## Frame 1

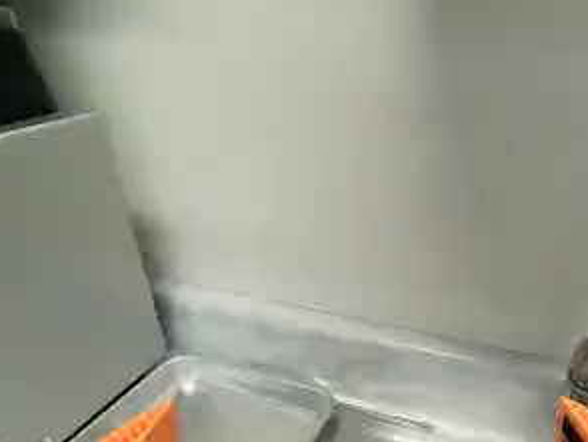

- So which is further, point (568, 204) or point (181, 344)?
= point (181, 344)
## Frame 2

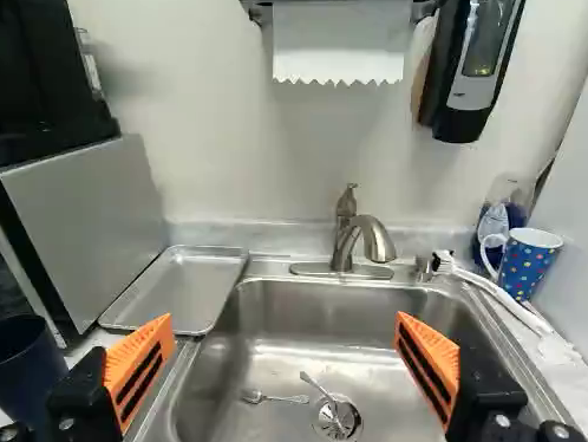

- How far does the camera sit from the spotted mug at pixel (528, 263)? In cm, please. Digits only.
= 57.0
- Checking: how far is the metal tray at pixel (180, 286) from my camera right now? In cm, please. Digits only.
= 64.8
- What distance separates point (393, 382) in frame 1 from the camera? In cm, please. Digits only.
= 51.2
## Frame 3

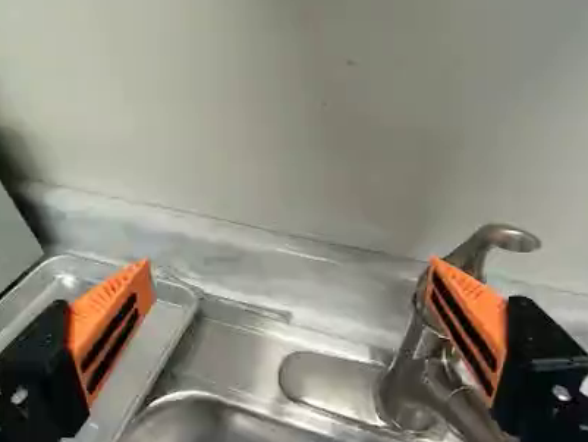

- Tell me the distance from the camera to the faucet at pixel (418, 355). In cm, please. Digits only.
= 28.3
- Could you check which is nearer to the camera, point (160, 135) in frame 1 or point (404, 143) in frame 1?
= point (404, 143) in frame 1
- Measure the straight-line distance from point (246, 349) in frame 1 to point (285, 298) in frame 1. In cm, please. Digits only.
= 8.4
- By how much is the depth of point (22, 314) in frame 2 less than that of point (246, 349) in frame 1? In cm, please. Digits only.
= 27.0
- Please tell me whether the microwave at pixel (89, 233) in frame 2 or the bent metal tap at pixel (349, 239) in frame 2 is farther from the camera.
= bent metal tap
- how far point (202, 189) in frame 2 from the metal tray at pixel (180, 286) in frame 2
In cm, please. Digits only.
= 27.1
